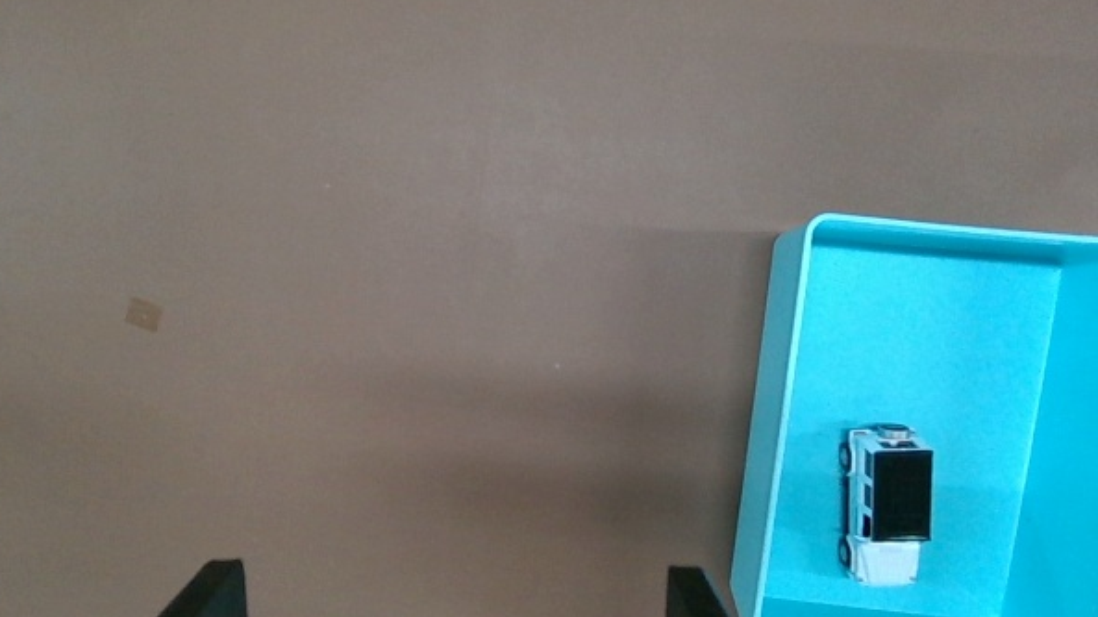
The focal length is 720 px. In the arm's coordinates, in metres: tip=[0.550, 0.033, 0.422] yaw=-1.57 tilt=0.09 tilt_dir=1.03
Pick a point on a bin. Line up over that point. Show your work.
Bin: pixel (769, 451)
Spot straight below the gripper: (533, 361)
Offset right in the picture ~ 0.170 m
Offset up in the picture ~ -0.057 m
Picture right, in the arm's axes = (cos(yaw), sin(yaw)) = (cos(-1.57), sin(-1.57)) = (0.001, -1.000)
Picture up, in the arm's axes = (-sin(yaw), cos(yaw)) = (1.000, 0.001)
Move = offset right * picture right + offset up * picture up = 0.170 * (0.001, -1.000) + (-0.057) * (1.000, 0.001) = (-0.057, -0.170) m
Target = tip + move = (0.550, 0.033) + (-0.057, -0.170) = (0.493, -0.137) m
Length of the move = sqrt((-0.057)**2 + (-0.170)**2) = 0.179 m
Lined up already (within 0.02 m)? 0.179 >= 0.02, so no
